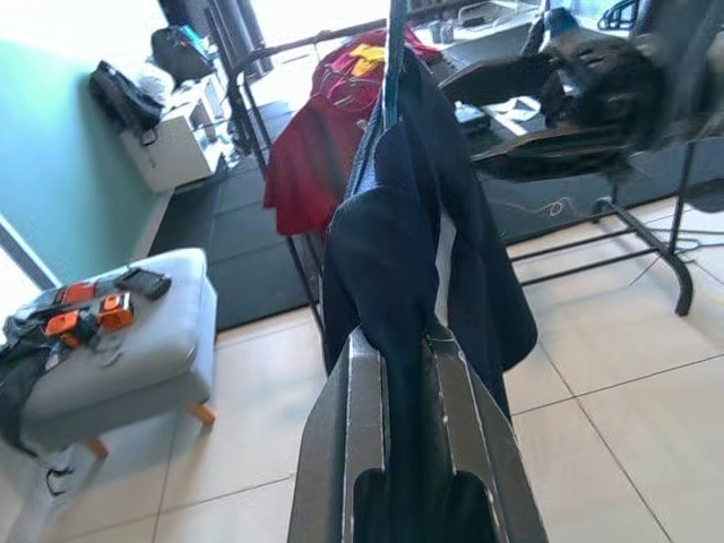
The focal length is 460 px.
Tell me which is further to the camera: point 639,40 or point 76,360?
point 76,360

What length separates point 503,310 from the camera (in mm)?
242

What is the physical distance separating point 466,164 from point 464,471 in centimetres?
15.1

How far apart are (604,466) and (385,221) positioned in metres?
1.15

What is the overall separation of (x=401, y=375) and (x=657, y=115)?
0.23 m

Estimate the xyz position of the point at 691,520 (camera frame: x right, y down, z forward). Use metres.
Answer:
(0.637, 0.485, 0.883)

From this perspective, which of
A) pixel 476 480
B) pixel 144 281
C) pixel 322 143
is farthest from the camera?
pixel 144 281

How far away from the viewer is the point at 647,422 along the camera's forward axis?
3.443ft

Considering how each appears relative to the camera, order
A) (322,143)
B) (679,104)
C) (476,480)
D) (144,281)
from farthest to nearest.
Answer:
(144,281), (322,143), (679,104), (476,480)

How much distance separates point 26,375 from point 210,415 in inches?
17.45

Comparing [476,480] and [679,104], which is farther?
[679,104]

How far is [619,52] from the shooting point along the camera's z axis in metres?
0.23

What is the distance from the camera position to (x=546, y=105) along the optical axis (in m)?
0.27

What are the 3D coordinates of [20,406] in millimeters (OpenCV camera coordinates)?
(-770, 307, 1031)

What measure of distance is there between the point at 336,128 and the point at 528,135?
0.74 metres

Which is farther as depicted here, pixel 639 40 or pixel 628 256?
pixel 628 256

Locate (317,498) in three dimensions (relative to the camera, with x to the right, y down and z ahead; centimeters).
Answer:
(-0.6, 3.1, 6.1)

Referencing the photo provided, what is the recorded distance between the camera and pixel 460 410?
0.07 metres

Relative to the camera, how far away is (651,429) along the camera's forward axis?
1.04 m

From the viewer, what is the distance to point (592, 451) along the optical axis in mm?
1042

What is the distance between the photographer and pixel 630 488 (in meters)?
0.96

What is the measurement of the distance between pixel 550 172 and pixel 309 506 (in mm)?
227

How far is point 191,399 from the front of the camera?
3.797 ft
